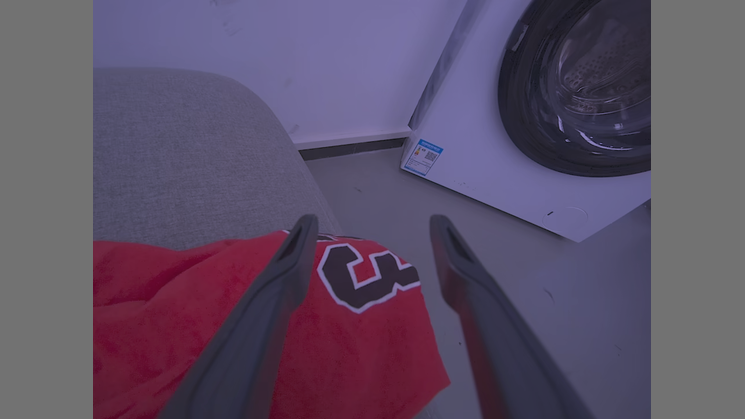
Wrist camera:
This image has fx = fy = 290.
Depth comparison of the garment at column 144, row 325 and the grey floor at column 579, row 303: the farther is the grey floor.
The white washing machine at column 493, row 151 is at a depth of 71.7 centimeters.
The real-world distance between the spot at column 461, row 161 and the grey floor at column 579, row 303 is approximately 54.9 centimeters.
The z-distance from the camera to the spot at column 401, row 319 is 16.5 centimeters.
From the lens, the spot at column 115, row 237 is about 16.0 centimeters away.
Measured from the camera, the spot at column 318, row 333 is 14.4 centimeters away.
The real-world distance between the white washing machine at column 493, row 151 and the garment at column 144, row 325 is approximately 74.9 centimeters.
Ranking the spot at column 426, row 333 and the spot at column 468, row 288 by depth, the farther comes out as the spot at column 426, row 333.
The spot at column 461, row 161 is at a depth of 75.8 centimeters.
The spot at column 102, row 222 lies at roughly 16.2 centimeters from the camera.
